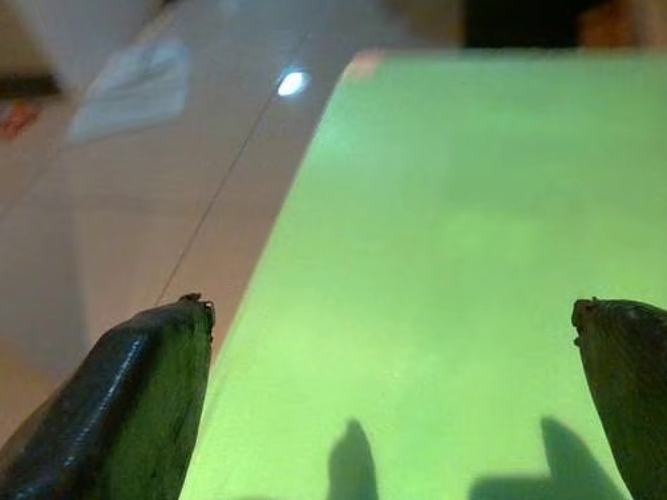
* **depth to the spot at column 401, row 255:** 26.8 centimetres
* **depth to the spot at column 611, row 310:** 8.8 centimetres
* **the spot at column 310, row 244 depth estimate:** 28.9 centimetres
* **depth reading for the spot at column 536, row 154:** 29.7 centimetres
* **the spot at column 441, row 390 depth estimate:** 21.4 centimetres
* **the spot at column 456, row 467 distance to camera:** 19.2 centimetres
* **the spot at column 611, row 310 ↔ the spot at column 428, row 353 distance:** 14.3 centimetres
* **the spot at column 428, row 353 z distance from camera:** 22.7 centimetres
